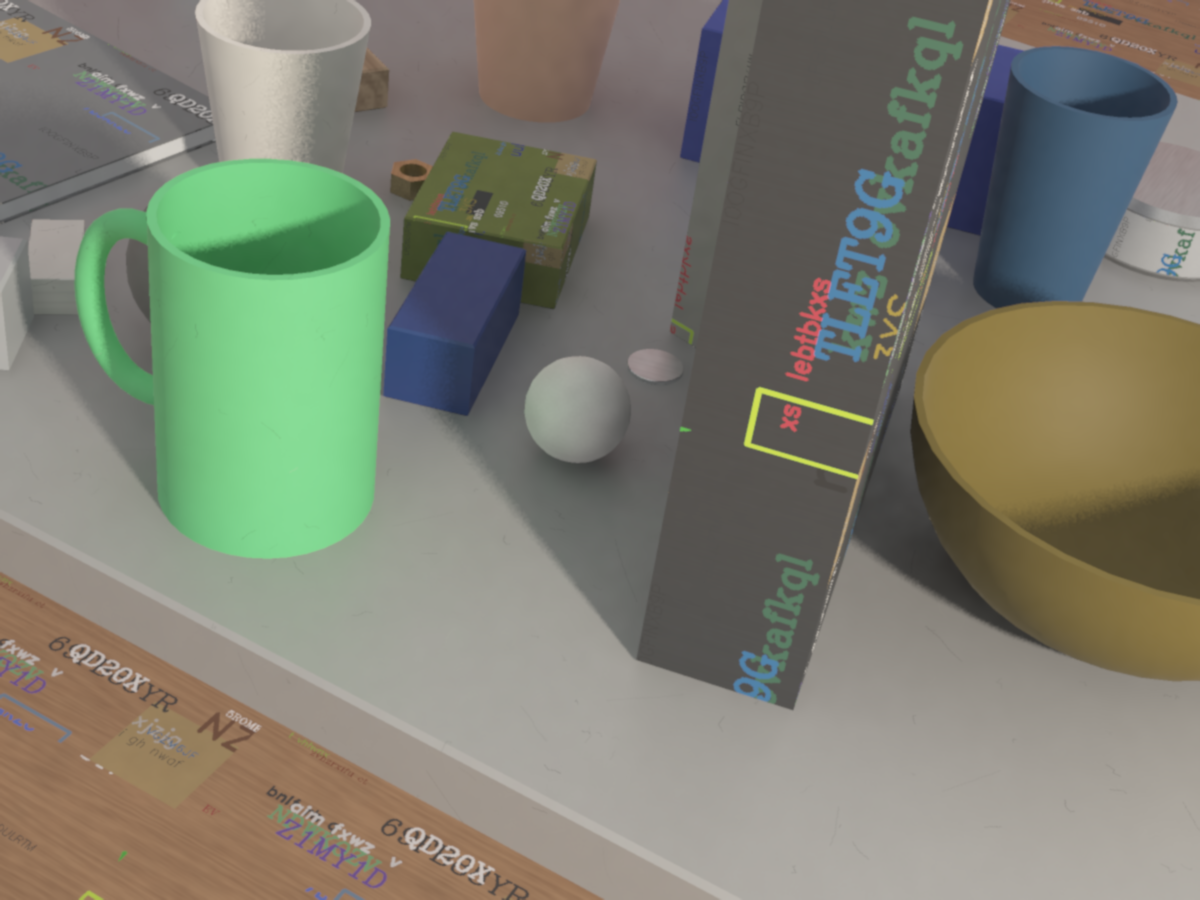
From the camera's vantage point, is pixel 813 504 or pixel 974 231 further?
pixel 974 231

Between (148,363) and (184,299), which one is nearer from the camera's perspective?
(184,299)

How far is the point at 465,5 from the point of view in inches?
38.19

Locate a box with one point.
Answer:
(504, 208)

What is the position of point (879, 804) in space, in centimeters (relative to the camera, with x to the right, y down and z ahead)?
(8.6, 11.0, 52.8)

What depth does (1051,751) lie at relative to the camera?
1.823ft

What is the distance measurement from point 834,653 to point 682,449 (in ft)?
0.368

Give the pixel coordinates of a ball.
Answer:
(577, 409)

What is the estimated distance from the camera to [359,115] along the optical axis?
84.8 cm

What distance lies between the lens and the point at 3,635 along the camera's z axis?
157.7 centimetres

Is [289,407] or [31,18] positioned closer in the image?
[289,407]

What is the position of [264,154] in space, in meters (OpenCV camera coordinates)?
(-0.145, -0.127, 0.736)

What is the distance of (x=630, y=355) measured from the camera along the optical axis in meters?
0.705

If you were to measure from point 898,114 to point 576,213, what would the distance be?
0.317 metres

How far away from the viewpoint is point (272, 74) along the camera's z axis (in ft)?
2.322

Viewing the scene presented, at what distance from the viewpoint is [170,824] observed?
4.692 ft

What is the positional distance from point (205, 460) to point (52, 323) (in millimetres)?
154

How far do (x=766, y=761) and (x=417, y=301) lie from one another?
0.233 m

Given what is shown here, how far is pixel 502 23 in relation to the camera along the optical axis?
83.3 cm
